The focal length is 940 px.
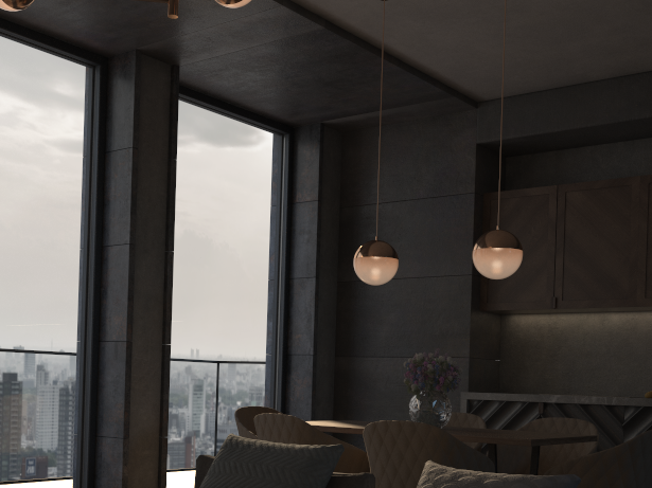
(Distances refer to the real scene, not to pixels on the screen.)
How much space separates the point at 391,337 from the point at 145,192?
230cm

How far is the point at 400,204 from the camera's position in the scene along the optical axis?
7.33 m

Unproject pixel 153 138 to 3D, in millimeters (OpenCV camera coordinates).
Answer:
(-1099, -664, 6053)

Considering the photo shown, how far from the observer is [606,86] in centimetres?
651

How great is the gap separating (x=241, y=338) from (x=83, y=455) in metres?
1.68

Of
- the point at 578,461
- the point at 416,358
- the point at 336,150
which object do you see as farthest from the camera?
the point at 336,150

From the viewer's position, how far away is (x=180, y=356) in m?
6.46

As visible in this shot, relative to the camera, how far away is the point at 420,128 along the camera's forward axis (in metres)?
7.32

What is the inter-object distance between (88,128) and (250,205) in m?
1.58

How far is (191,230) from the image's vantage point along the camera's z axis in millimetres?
6651

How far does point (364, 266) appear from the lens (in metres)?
4.95

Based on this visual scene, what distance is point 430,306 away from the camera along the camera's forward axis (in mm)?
7039

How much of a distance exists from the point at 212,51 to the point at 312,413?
9.20 ft

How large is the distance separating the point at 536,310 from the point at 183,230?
101 inches

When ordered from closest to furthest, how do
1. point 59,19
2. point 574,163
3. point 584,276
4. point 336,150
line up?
point 59,19 < point 584,276 < point 574,163 < point 336,150

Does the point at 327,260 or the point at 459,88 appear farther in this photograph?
the point at 327,260

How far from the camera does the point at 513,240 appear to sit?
4.55 meters

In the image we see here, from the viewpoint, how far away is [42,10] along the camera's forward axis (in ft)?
17.6

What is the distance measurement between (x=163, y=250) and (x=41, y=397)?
123 centimetres

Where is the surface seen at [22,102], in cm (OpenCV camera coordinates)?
(-178, -83, 559)

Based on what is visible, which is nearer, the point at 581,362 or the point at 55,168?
the point at 55,168

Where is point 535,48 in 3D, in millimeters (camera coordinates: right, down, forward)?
(1264, -1166, 5985)

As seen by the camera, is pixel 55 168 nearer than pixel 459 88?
Yes
